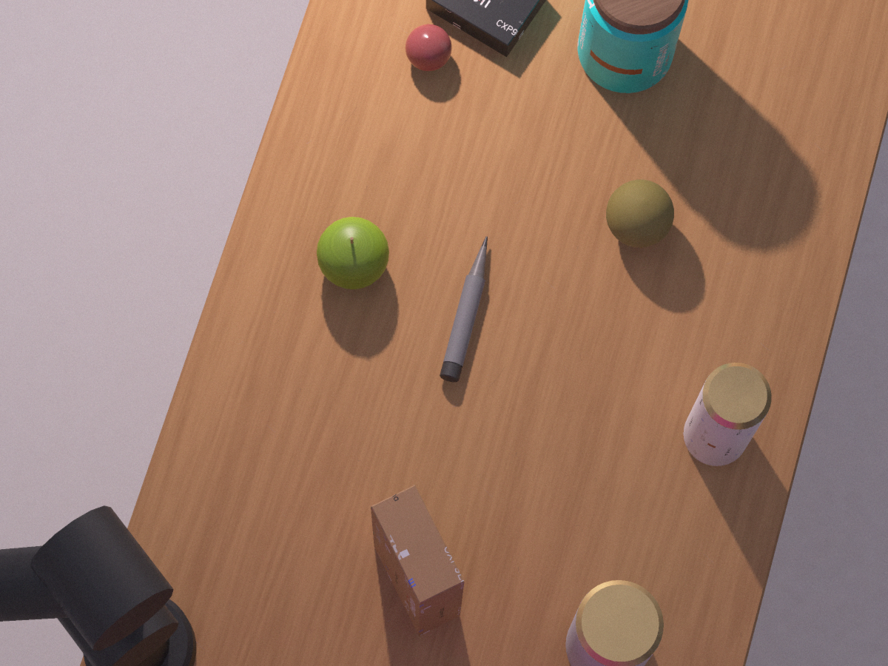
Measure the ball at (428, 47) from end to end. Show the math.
Physical size ≈ 3.9 cm
Edge pixels: (428, 24), (428, 70)
Size in the image = 70 − 24 = 46 px
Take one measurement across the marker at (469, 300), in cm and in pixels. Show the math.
Physical size ≈ 13.0 cm
Edge pixels: (448, 380), (486, 236)
Size in the image = √((486 − 448)² + (380 − 236)²) = 149 px
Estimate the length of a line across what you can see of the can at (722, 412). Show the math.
Physical size ≈ 5.1 cm
Edge pixels: (696, 399), (756, 429)
Size in the image = √((756 − 696)² + (429 − 399)²) = 67 px
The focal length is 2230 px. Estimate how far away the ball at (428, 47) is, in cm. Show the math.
Depth = focal length × physical size ÷ size in the image = 2230 × 3.9 ÷ 46 = 189.1 cm
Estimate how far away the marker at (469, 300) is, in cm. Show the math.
Depth = focal length × physical size ÷ size in the image = 2230 × 13.0 ÷ 149 = 194.6 cm
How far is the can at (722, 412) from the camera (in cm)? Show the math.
Depth = focal length × physical size ÷ size in the image = 2230 × 5.1 ÷ 67 = 169.7 cm
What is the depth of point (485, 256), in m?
1.864
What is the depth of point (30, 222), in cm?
261.5
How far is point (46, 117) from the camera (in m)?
2.652
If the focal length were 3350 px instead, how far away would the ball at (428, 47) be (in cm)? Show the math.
Depth = focal length × physical size ÷ size in the image = 3350 × 3.9 ÷ 46 = 284.0 cm
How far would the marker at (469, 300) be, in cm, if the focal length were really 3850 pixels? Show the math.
Depth = focal length × physical size ÷ size in the image = 3850 × 13.0 ÷ 149 = 335.9 cm
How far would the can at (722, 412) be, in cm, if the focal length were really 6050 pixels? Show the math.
Depth = focal length × physical size ÷ size in the image = 6050 × 5.1 ÷ 67 = 460.5 cm
